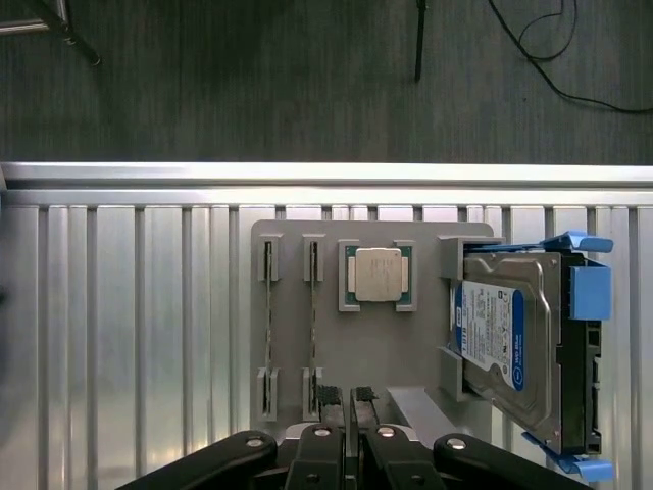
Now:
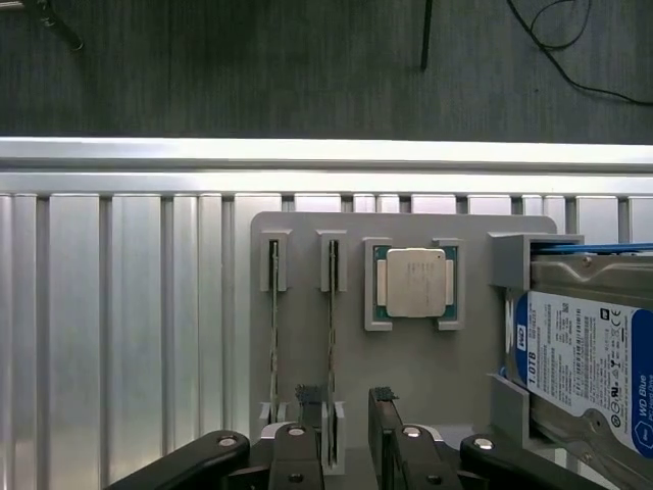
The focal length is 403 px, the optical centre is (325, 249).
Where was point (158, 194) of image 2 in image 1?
[180, 206]
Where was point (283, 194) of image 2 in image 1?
[276, 206]
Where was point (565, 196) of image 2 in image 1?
[502, 206]
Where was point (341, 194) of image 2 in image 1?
[322, 206]
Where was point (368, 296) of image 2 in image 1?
[341, 285]
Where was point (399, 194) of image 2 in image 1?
[368, 205]
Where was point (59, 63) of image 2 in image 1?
[78, 77]
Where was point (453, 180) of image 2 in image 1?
[411, 194]
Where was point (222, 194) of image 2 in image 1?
[229, 206]
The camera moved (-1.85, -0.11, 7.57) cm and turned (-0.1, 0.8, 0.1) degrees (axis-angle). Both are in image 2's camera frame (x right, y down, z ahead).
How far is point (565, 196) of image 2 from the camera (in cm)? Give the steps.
Same point in image 1: (502, 206)
Lens distortion: small
With the camera's turn undone = (502, 206) rotated by (0.1, -0.8, -0.1) degrees = (495, 205)
Disparity in x = 495 − 565 = -70 px
Pixels from centre = 495 − 325 = 170 px
Depth = (focal length × move right − pixels from centre × move ahead) ÷ disparity = (403 × (-1.85) − 170 × 7.57) ÷ (-70) = (-745.55 − 1286.9) ÷ (-70) = -2032.45 ÷ (-70) = 29.0 cm
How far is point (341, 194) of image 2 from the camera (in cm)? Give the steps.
Same point in image 1: (322, 206)
Lens distortion: small
With the camera's turn undone = (322, 206) rotated by (0.1, -0.8, -0.1) degrees = (316, 205)
Disparity in x = 316 − 341 = -25 px
Pixels from centre = 316 − 325 = -9 px
Depth = (focal length × move right − pixels from centre × move ahead) ÷ disparity = (403 × (-1.85) − (-9) × 7.57) ÷ (-25) = (-745.55 − (-68.13)) ÷ (-25) = -677.42 ÷ (-25) = 27.1 cm
